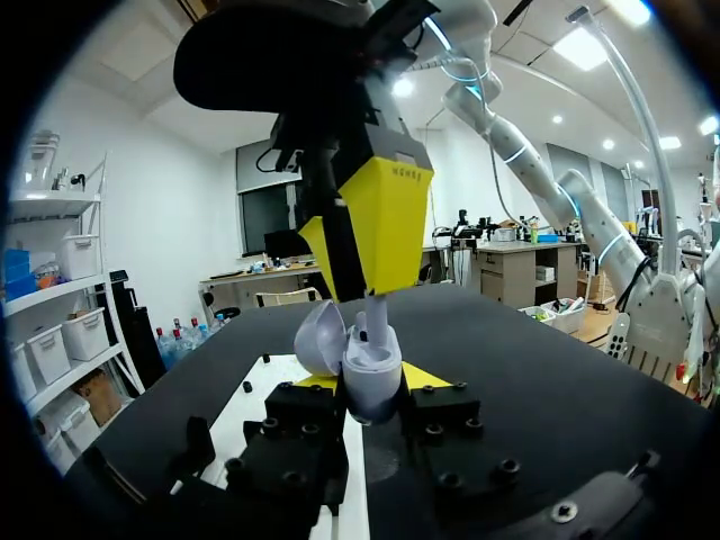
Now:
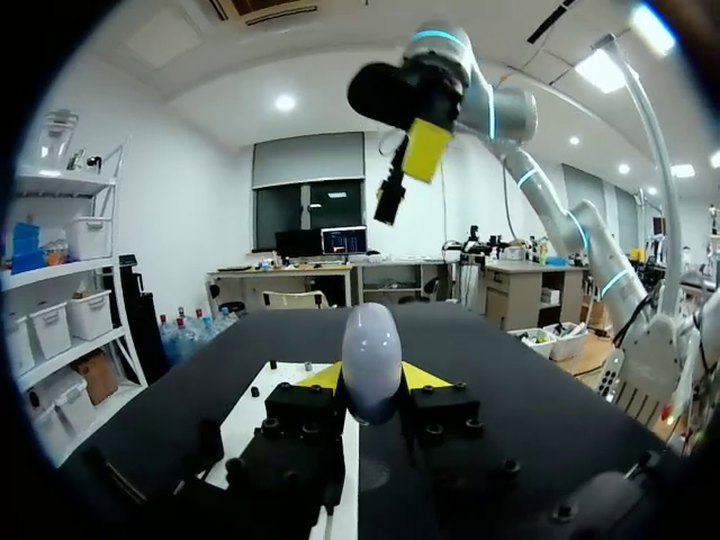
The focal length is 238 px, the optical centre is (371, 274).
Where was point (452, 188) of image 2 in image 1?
[437, 173]
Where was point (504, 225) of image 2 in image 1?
[495, 206]
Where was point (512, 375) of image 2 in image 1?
[518, 346]
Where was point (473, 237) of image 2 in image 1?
[462, 222]
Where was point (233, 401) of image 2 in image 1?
[225, 399]
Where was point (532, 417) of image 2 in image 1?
[547, 387]
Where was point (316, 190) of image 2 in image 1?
[301, 189]
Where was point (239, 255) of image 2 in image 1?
[229, 261]
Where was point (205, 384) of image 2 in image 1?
[197, 385]
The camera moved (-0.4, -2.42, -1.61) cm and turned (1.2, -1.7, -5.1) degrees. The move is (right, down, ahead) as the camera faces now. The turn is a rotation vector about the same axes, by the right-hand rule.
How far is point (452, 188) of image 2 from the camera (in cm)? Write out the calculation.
In image 1: (437, 173)
Lens distortion: too large to triangulate
Depth ~ 268.5 cm
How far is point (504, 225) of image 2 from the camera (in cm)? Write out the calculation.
In image 1: (495, 206)
Lens distortion: too large to triangulate
Depth ~ 263.6 cm
